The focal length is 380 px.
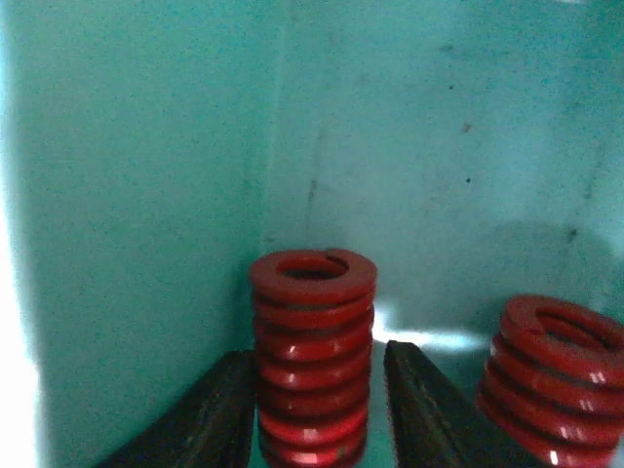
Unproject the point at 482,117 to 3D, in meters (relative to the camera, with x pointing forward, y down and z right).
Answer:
(0.087, -0.027, 0.040)

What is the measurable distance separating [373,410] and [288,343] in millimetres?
56

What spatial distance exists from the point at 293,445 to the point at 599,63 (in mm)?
104

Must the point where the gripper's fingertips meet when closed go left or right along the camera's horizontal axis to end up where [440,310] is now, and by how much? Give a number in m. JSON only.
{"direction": "right", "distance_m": 0.034}

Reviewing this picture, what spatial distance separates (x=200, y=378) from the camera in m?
0.07

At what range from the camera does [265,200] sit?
0.320 feet

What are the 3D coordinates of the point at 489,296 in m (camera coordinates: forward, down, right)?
(0.098, 0.017, 0.047)

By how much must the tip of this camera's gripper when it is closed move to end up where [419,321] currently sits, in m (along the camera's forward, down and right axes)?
(0.007, -0.009, 0.029)

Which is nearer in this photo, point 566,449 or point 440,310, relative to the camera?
point 566,449

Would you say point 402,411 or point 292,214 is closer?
point 402,411

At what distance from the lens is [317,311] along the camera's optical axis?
0.07 m

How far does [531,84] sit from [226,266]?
7.9 centimetres

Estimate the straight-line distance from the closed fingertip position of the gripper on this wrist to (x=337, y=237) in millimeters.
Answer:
32

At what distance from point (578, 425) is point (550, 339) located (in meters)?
0.02

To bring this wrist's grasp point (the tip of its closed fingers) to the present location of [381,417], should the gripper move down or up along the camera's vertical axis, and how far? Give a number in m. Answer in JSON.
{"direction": "down", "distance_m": 0.023}

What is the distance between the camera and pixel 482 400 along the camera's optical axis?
0.09 meters

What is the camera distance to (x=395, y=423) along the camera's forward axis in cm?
8.2

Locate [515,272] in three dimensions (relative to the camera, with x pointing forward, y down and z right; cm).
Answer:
(9.6, 1.0, 5.2)

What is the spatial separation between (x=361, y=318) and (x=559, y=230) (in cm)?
5.5

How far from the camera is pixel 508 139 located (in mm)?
88

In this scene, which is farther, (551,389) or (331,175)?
(331,175)

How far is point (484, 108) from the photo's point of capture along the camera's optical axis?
0.09 metres

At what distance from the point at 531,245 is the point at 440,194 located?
0.087 ft

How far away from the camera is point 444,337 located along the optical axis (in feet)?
0.34

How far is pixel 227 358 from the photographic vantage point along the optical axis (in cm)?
8.2
